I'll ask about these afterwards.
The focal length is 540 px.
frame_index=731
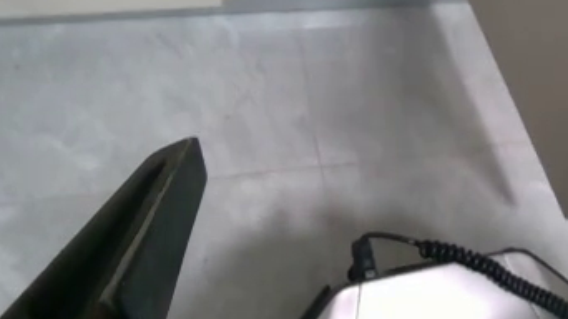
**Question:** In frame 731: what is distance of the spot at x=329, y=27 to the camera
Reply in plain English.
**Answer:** The range from the camera to the spot at x=329, y=27 is 89.4 cm.

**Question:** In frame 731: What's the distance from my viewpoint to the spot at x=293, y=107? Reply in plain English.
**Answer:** The camera is separated from the spot at x=293, y=107 by 85.1 cm.

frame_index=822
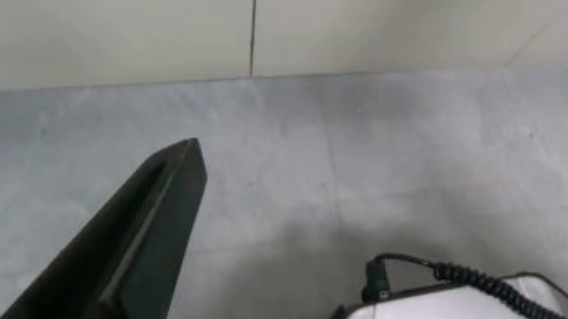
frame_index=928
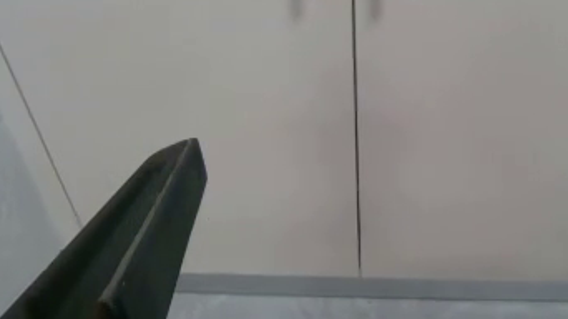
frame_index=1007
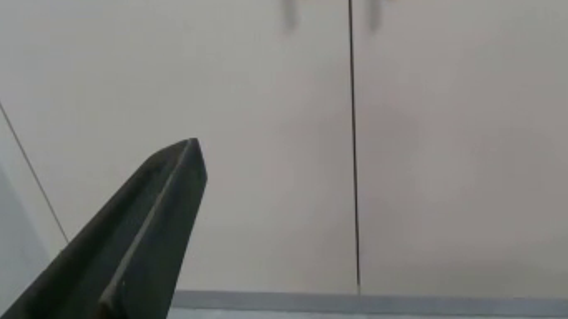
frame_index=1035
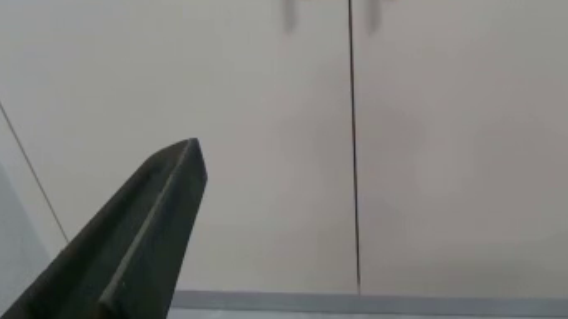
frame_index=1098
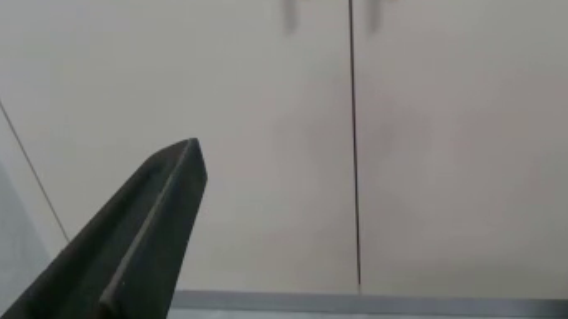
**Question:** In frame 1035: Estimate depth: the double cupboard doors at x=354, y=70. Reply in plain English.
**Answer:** Relative to the camera, the double cupboard doors at x=354, y=70 sit at a depth of 55.1 cm.

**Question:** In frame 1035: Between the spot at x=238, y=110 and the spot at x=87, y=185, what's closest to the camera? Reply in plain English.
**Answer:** The spot at x=238, y=110 and the spot at x=87, y=185 differ in depth, and the closer of them is the spot at x=238, y=110.

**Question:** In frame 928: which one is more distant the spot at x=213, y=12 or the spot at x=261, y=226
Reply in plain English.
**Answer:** Between the spot at x=213, y=12 and the spot at x=261, y=226, the object deeper in the scene is the spot at x=261, y=226.

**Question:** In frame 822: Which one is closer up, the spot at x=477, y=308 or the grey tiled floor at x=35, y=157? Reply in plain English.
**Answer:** Measured from the camera, the closer of the spot at x=477, y=308 and the grey tiled floor at x=35, y=157 is the spot at x=477, y=308.

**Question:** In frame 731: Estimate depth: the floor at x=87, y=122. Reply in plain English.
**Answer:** Along the camera's viewing axis, the floor at x=87, y=122 is 81.0 cm out.

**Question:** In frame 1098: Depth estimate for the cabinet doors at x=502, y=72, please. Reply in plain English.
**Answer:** The cabinet doors at x=502, y=72 appear at a camera distance of 52.4 cm.

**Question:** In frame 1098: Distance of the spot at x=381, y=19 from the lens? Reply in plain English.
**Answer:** Along the camera's viewing axis, the spot at x=381, y=19 is 51.4 cm out.

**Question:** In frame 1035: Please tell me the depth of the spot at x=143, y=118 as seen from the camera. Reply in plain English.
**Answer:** The distance between the camera and the spot at x=143, y=118 comes out to 62.8 cm.

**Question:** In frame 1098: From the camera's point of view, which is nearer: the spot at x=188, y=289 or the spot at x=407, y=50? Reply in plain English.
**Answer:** Comparing how far the spot at x=188, y=289 and the spot at x=407, y=50 are from the camera, the nearer is the spot at x=407, y=50.

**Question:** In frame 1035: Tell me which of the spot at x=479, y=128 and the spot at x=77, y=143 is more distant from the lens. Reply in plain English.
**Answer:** Comparing how far the spot at x=479, y=128 and the spot at x=77, y=143 are from the camera, the farther is the spot at x=77, y=143.

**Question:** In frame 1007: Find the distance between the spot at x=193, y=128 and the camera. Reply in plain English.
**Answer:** The range from the camera to the spot at x=193, y=128 is 62.6 cm.

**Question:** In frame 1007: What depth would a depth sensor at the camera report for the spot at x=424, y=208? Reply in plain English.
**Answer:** The camera depth at the spot at x=424, y=208 is 64.6 cm.

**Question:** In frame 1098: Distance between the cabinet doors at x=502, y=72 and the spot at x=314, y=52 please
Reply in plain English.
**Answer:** A string stretched from the cabinet doors at x=502, y=72 to the spot at x=314, y=52 would measure 19.0 cm.

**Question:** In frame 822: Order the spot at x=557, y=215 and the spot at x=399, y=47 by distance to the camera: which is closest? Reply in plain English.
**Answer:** Of the spot at x=399, y=47 and the spot at x=557, y=215, the one nearer the lens is the spot at x=399, y=47.

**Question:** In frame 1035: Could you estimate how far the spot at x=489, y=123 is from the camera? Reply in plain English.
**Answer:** From where the picture was taken, the spot at x=489, y=123 is about 56.1 cm away.

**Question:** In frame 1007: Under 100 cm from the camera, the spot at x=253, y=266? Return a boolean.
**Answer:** true

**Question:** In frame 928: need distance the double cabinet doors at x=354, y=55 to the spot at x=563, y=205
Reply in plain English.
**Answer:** From the double cabinet doors at x=354, y=55 to the spot at x=563, y=205 it is 33.7 cm.

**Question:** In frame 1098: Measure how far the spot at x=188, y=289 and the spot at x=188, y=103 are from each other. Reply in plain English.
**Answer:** The estimated distance from the spot at x=188, y=103 to the spot at x=188, y=289 is 30.9 cm.

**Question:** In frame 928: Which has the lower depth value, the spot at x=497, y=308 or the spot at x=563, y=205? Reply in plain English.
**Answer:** Between the spot at x=497, y=308 and the spot at x=563, y=205, the one more in the foreground is the spot at x=563, y=205.

